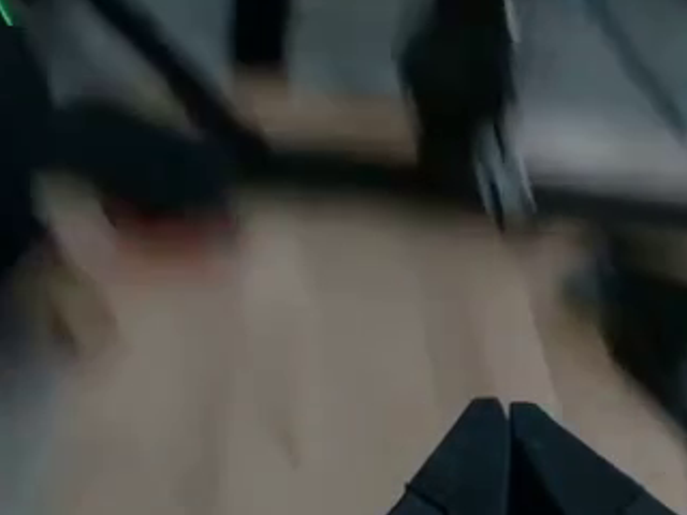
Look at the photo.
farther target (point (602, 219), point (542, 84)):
point (542, 84)
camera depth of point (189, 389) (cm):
43.5
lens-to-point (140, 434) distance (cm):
40.5
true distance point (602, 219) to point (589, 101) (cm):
223.9
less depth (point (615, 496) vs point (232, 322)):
point (615, 496)
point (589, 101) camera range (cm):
266.6
